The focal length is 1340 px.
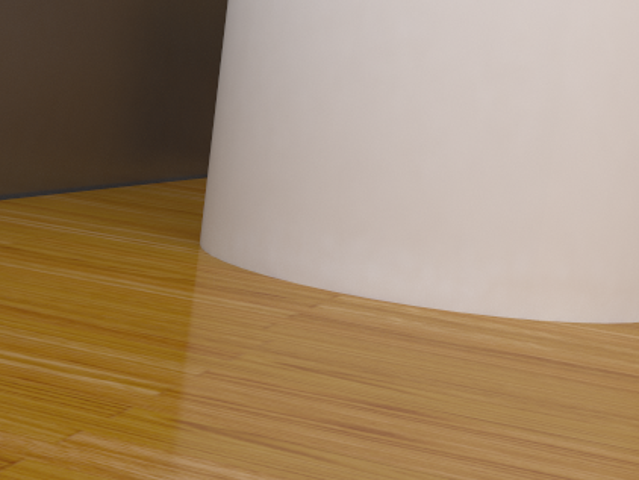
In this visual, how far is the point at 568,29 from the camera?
103cm

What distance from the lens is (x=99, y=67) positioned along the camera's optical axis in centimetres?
157

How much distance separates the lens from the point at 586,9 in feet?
3.40

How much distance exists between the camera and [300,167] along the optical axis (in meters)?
1.08

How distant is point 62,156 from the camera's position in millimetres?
1521

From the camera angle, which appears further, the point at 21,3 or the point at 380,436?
the point at 21,3

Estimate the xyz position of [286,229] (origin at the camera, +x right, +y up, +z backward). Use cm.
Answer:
(-3, 1, -109)

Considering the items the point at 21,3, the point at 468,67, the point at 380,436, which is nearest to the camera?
the point at 380,436

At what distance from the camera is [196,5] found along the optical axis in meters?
1.83

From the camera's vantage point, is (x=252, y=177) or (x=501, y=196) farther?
(x=252, y=177)

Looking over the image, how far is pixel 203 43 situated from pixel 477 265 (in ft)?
3.06

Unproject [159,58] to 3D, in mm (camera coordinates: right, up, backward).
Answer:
(-209, 238, -1742)

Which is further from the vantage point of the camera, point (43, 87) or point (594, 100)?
point (43, 87)

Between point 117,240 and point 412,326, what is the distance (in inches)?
13.5

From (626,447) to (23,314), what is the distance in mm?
361

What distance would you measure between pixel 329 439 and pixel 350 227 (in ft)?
1.43

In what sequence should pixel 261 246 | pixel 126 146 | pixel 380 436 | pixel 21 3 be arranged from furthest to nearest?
1. pixel 126 146
2. pixel 21 3
3. pixel 261 246
4. pixel 380 436

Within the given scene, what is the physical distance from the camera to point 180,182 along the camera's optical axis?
1825 mm

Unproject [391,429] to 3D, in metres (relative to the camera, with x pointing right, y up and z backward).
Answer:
(0.03, -0.09, -0.67)

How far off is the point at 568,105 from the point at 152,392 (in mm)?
490

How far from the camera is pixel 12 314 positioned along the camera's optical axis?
0.82 m

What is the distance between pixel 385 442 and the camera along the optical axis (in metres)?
0.65

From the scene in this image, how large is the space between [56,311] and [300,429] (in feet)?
0.84
